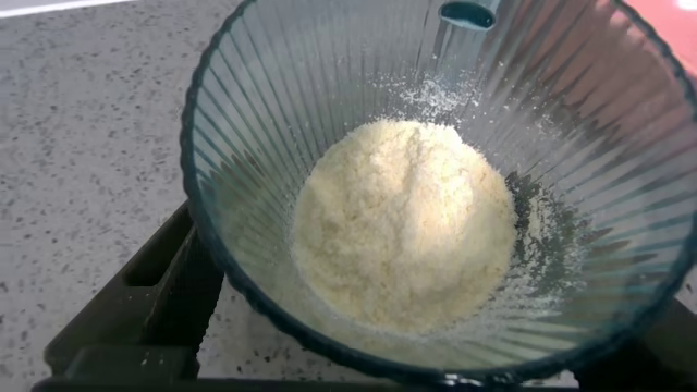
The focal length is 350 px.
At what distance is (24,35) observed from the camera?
0.699 feet

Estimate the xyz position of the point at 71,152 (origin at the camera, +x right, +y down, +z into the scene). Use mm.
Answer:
(-140, -22, 181)

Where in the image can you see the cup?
(272,98)

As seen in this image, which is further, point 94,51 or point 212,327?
point 94,51

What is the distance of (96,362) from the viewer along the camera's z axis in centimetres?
6.1

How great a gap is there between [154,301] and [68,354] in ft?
0.053

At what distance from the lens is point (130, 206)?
168 mm

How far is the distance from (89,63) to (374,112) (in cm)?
17.5

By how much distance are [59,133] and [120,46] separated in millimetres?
62

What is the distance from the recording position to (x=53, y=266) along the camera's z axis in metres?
0.159

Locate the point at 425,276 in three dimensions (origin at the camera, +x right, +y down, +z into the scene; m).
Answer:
(0.029, 0.028, 0.123)

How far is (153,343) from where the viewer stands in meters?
0.070

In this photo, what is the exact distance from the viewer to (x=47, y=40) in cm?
21.1

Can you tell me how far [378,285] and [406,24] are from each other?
0.095 metres

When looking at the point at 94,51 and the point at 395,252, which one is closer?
the point at 395,252

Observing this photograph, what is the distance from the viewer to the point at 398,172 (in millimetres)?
138

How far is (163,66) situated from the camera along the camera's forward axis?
0.652 ft

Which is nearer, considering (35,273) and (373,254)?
(373,254)
